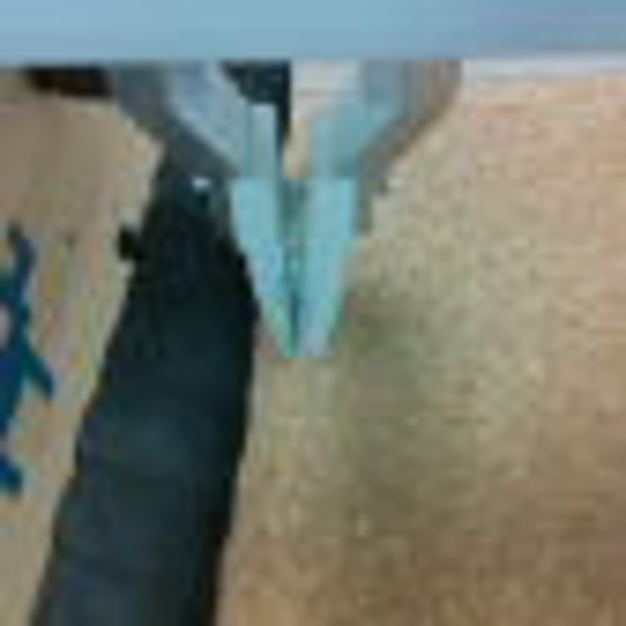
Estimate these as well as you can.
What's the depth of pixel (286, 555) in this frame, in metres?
0.291 m

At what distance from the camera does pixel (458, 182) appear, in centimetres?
39.1 cm

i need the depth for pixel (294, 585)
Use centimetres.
28.5 cm

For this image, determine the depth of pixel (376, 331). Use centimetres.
34.5 cm

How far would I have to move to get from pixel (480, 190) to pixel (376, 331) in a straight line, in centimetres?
9.6 cm

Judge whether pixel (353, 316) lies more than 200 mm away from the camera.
Yes

